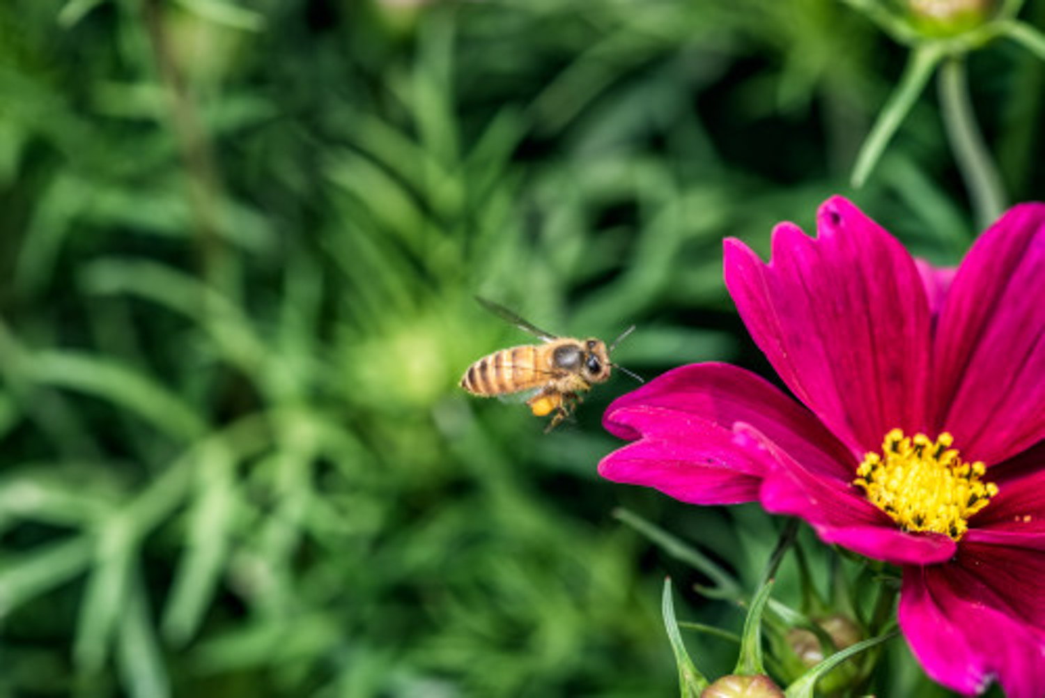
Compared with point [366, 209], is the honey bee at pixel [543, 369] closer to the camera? yes
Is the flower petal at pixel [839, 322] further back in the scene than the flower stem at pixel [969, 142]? no
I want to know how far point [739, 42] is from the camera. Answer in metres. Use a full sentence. From where the picture was taken, point [739, 42] is about 0.292 m away.
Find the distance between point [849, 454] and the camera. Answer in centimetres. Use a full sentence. Measured from the camera, point [849, 454] is 18.2 cm away.
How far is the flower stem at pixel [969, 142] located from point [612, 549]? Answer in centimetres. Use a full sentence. distance from the flower stem at pixel [969, 142] to point [612, 549] is roughly 7.0 cm
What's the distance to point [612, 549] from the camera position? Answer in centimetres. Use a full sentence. From the lens, point [612, 549] is about 26.2 cm away.
